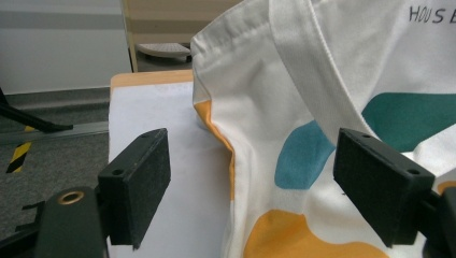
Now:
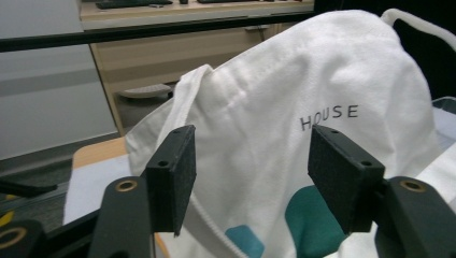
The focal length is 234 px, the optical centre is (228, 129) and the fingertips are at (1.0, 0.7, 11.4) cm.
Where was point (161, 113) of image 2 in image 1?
[244, 8]
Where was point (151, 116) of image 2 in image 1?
[231, 11]
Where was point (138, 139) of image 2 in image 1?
[208, 39]
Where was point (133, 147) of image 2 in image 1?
[201, 48]
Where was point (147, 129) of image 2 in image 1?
[224, 26]
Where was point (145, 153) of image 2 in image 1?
[214, 52]
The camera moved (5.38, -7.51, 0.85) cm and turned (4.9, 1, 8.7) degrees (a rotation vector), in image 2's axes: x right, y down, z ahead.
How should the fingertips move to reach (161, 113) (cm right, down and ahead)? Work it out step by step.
In image 1: (244, 8)
Lens distortion: small
Without the rotation = (244, 8) rotated by (-4.9, -1, -8.7) degrees = (223, 32)
Shift in y = 32 - 113 = -81 px
Pixels from centre = 32 - 129 = -97 px
Depth = (focal length * move down - pixels from centre * move ahead) / shift = (234 * (-7.51) - (-97) * 0.85) / (-81) = (-1757.34 - (-82.45)) / (-81) = -1674.89 / (-81) = 20.7 cm
Right of the camera = (x - centre x) * depth / focal length = (161 - 228) * 20.7 / 234 = -5.9 cm
Down from the camera = (y - centre y) * depth / focal length = (113 - 129) * 20.7 / 234 = -1.4 cm
From the fingertips = (right, down, depth) - fingertips = (-5.9, -1.4, 20.7) - (1.0, 0.7, 11.4) = (-6.9, -2.1, 9.3) cm
Would the fingertips close on that exact spot? no
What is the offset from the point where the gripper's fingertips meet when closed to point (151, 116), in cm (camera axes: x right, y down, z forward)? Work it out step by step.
In image 1: (231, 11)
Lens distortion: small
Without the rotation = (231, 11) rotated by (-4.9, -1, -8.7) degrees = (211, 36)
Shift in y = 36 - 116 = -80 px
Pixels from centre = 36 - 129 = -93 px
Depth = (focal length * move down - pixels from centre * move ahead) / shift = (234 * (-7.51) - (-93) * 0.85) / (-80) = (-1757.34 - (-79.05)) / (-80) = -1678.29 / (-80) = 21.0 cm
Right of the camera = (x - centre x) * depth / focal length = (151 - 228) * 21.0 / 234 = -6.9 cm
Down from the camera = (y - centre y) * depth / focal length = (116 - 129) * 21.0 / 234 = -1.2 cm
From the fingertips = (right, down, depth) - fingertips = (-6.9, -1.2, 21.0) - (1.0, 0.7, 11.4) = (-7.9, -1.9, 9.6) cm
Would the fingertips close on that exact spot? no
